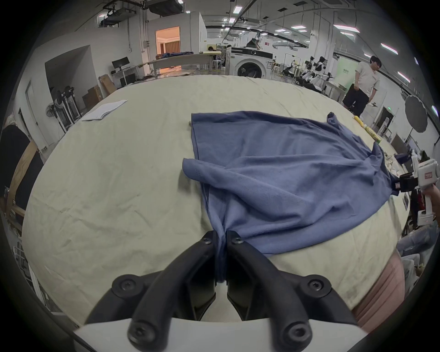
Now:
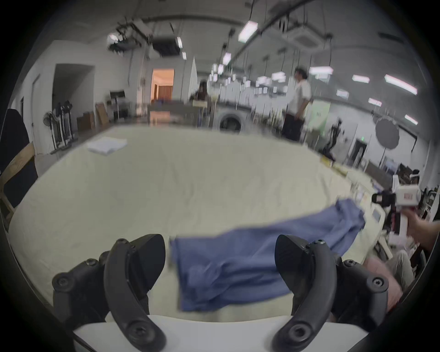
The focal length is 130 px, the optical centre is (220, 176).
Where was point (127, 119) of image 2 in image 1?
[135, 82]
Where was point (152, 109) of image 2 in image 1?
[160, 65]
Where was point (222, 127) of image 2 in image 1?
[241, 75]
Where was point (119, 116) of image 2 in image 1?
[127, 81]
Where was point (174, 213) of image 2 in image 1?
[172, 180]
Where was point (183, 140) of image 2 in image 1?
[193, 86]
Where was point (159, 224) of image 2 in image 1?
[151, 198]
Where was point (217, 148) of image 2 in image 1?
[236, 92]
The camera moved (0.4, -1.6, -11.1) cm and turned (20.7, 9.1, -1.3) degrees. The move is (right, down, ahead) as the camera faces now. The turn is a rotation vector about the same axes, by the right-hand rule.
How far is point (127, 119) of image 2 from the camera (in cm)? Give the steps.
In image 1: (135, 82)
Lens distortion: too large to triangulate
Depth by eye ≈ 428.0 cm
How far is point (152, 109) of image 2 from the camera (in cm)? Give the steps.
In image 1: (160, 65)
Lens distortion: too large to triangulate
Depth by eye ≈ 147.6 cm
